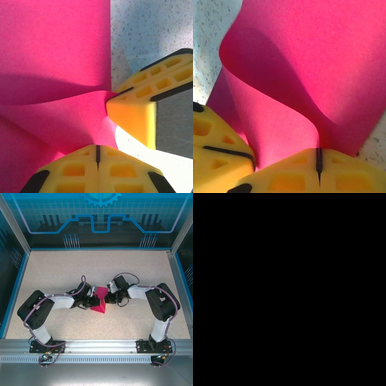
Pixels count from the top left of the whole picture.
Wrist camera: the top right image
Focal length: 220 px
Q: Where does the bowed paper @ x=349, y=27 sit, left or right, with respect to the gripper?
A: Right
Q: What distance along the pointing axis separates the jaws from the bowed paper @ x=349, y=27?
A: Roughly 0.01 m
